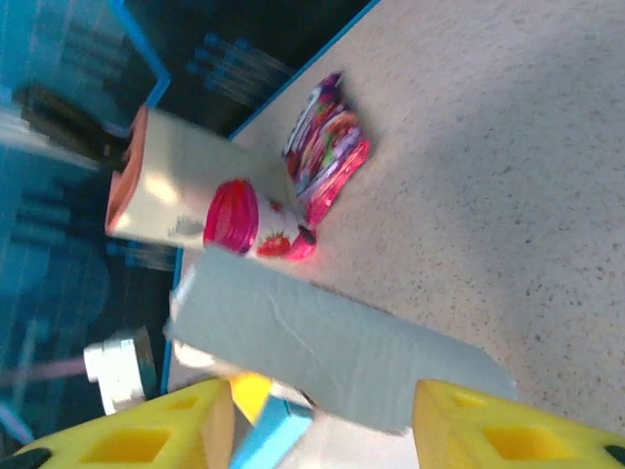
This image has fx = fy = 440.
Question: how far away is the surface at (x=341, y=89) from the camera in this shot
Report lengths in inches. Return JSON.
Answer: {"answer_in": 21.7}

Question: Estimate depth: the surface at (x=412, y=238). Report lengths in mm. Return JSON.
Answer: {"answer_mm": 399}

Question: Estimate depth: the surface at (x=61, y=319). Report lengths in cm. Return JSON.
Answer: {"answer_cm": 79.6}

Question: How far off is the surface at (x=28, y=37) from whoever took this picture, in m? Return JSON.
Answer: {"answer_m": 0.645}

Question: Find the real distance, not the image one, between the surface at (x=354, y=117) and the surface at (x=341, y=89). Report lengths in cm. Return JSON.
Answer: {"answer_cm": 8.6}

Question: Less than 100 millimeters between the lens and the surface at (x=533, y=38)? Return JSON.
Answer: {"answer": false}

